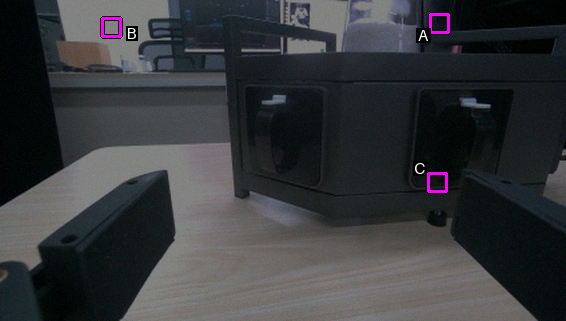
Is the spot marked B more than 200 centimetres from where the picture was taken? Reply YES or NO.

YES

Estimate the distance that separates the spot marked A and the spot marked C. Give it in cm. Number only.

143.8

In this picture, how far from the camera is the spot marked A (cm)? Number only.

136.8

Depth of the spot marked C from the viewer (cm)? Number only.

25.1

